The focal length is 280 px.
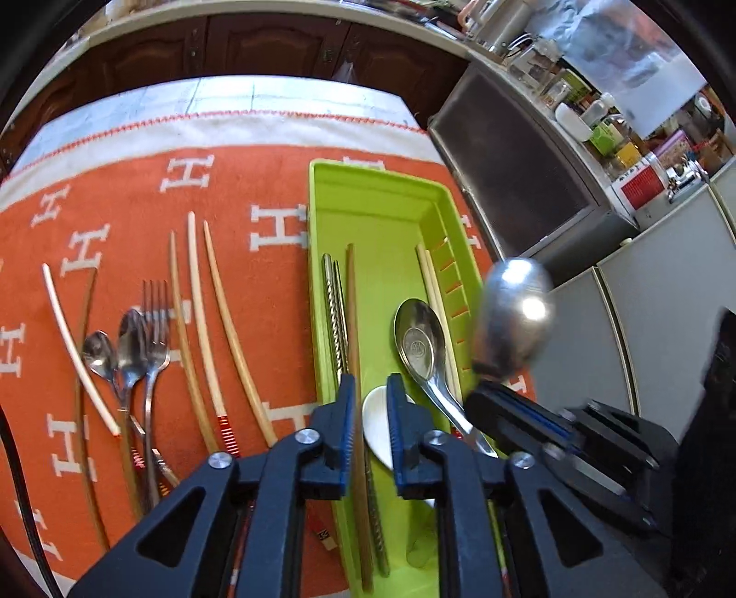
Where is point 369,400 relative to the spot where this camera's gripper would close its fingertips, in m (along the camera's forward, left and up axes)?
(0.042, -0.002, -0.021)

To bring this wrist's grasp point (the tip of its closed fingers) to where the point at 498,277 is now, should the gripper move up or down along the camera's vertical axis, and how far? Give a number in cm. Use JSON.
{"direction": "up", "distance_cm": 5.1}

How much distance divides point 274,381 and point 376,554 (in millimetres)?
134

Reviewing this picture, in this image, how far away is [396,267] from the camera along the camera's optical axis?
22.4 cm

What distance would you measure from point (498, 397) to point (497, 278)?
54 millimetres

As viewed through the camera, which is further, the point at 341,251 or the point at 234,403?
the point at 341,251

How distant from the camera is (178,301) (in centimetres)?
15.5

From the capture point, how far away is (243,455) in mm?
139

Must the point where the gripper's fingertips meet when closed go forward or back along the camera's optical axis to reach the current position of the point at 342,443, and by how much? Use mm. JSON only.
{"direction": "back", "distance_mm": 53}

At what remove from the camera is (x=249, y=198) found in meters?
0.204

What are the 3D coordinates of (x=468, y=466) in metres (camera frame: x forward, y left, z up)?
(0.063, -0.027, -0.041)

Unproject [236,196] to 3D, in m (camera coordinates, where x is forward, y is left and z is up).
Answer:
(0.200, 0.107, 0.095)

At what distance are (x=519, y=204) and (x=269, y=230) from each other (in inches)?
23.45

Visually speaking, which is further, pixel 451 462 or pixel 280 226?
pixel 280 226

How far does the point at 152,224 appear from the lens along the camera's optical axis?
0.545ft

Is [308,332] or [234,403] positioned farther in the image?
[308,332]

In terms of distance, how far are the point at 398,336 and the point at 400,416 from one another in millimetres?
104

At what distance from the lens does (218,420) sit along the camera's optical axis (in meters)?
0.139

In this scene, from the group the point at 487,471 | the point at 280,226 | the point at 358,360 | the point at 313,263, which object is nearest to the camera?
the point at 487,471

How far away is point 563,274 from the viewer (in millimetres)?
529

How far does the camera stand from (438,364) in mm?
194

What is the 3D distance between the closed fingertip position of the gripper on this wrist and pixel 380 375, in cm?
5.7

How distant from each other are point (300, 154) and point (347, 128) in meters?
0.088

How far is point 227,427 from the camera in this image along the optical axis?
13.8 centimetres

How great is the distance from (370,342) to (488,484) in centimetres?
13.9

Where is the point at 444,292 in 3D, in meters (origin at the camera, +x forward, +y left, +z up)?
(0.220, -0.062, 0.016)

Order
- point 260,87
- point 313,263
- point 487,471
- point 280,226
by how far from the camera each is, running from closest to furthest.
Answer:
1. point 487,471
2. point 313,263
3. point 280,226
4. point 260,87
